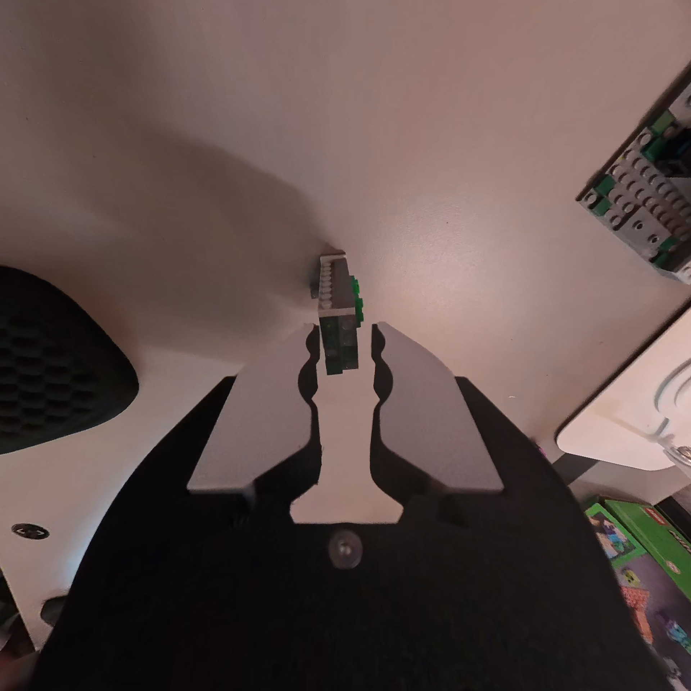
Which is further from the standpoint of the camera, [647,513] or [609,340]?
[647,513]

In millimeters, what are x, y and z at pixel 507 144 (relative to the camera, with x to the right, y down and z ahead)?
(86, -107, 155)

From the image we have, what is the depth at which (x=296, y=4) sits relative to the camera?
0.406ft

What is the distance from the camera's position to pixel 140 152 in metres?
0.148

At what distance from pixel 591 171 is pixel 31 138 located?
0.966ft

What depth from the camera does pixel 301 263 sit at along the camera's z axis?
0.601 ft

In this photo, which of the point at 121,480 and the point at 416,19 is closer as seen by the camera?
the point at 416,19

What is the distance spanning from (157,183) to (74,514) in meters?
0.370

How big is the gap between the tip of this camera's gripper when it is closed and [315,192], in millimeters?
81

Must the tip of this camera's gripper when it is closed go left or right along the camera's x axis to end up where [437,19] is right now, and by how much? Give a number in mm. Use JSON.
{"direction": "right", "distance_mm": 41}

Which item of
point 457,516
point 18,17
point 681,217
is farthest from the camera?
point 681,217

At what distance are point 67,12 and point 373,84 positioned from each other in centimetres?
13.2

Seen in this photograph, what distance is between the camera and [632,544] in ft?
1.006

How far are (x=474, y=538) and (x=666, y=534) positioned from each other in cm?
47.4

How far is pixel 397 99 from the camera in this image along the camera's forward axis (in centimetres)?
14.2

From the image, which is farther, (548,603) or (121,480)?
(121,480)

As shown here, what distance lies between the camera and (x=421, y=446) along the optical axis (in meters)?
0.072

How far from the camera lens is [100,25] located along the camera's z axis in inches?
4.89

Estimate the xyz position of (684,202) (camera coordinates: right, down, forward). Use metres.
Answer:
(0.199, -0.084, 0.170)

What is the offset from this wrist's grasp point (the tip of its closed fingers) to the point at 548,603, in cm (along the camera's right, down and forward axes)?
(3.0, 4.7, -10.0)

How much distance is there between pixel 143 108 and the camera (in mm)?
139

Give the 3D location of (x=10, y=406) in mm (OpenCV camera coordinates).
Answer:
(-238, 43, 206)

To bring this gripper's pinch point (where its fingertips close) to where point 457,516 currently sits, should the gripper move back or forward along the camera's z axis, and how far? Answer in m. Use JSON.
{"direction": "back", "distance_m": 0.084}

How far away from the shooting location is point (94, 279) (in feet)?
0.596

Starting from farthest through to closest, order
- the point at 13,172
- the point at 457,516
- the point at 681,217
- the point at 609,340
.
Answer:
the point at 609,340 → the point at 681,217 → the point at 13,172 → the point at 457,516

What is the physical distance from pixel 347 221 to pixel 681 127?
17.8 centimetres

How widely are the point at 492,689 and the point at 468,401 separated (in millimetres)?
58
